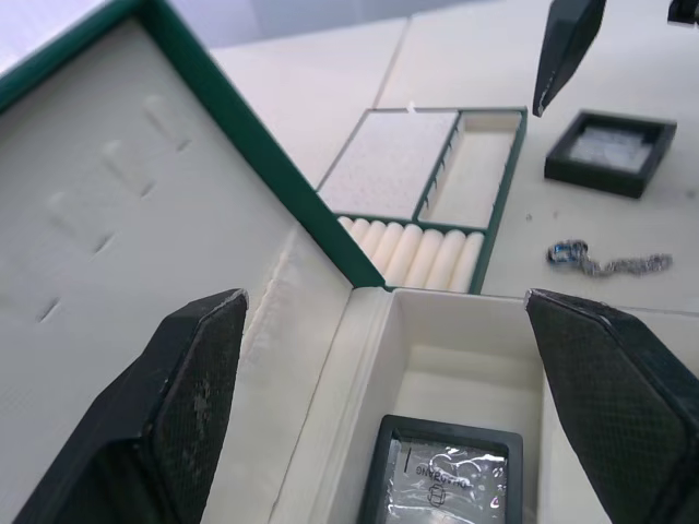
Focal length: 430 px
**Checking: how far is the surface at (650, 404) from my camera right now, in cm? A rough figure will do.**
The camera is separated from the surface at (650, 404) by 6cm.

**Guess how far the surface at (27, 403) is from the lens. (in cm) A rough figure will do.**
The surface at (27, 403) is at a depth of 11cm.

**Quick one: the surface at (553, 349) nearer the lens than the surface at (140, 397)? Yes or no?**
no

**At what distance from the camera does the surface at (191, 149) appear, in cm? A rough figure will do.**
In this image, the depth of the surface at (191, 149) is roughly 16cm.

